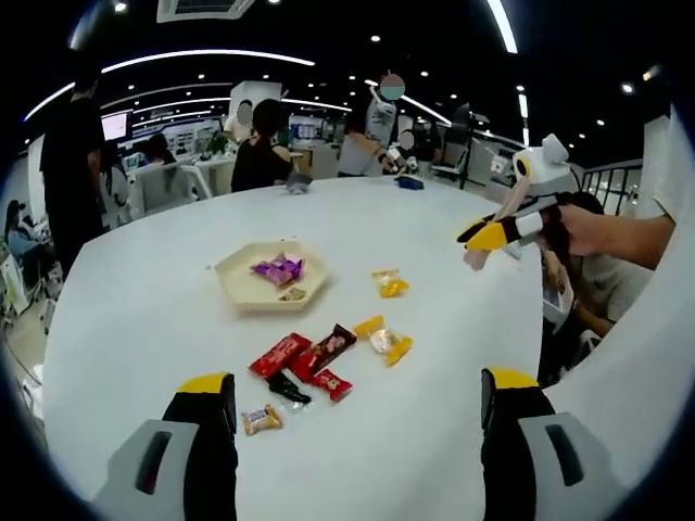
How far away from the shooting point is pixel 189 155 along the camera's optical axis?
4.082 m

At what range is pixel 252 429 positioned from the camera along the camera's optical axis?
0.175 m

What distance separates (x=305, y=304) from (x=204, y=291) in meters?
0.192

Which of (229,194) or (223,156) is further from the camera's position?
(223,156)

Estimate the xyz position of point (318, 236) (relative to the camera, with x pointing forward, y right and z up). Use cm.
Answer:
(58.6, -9.1, 7.9)

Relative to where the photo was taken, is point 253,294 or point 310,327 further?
point 253,294

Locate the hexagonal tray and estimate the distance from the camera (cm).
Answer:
(241, 291), 35.9 cm

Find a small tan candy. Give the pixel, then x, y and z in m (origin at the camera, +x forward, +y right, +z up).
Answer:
(261,419), at (0.184, -0.095, -0.157)

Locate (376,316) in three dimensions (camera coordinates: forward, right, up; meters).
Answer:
(0.341, 0.034, -0.075)

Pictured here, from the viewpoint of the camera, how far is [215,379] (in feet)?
0.270

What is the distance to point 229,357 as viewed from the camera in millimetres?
251

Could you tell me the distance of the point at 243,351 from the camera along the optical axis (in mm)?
265

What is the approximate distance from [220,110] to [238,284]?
634.7 cm

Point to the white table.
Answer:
(152, 282)

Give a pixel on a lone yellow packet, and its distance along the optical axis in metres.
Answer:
(389, 284), 0.406 metres

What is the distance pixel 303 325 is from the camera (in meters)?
0.324

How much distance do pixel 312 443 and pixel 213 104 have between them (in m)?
6.693

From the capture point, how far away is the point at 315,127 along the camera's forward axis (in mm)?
4992

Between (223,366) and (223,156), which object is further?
(223,156)

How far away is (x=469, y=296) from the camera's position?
0.423 m

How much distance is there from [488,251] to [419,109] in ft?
20.744
